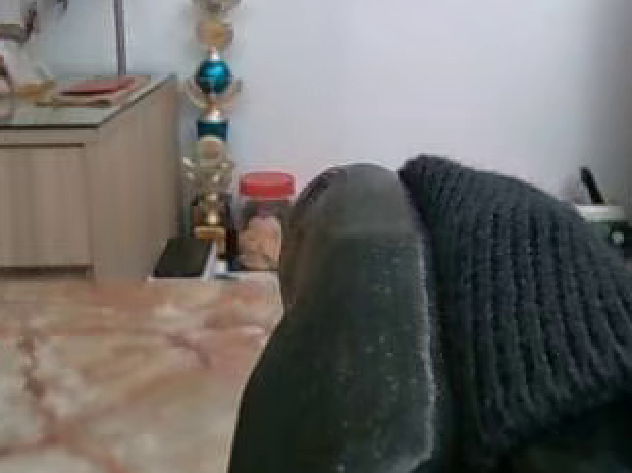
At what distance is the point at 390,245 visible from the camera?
0.242 feet

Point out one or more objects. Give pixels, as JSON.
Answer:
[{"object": "knit cloth", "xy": [608, 347]}]

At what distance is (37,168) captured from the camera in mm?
955

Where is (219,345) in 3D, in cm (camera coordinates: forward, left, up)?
(74.4, 8.4, -9.4)

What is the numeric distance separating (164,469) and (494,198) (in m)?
0.525

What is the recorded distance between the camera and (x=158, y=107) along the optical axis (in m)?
1.290

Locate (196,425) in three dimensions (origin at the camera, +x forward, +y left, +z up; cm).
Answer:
(61.5, 8.4, -13.4)

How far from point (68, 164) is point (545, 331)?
942mm

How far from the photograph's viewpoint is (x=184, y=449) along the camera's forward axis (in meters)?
0.584

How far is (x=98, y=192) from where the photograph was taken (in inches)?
38.74

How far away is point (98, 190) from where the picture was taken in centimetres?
98.4

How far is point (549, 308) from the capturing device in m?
0.066

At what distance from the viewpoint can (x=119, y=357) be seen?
72.8 cm
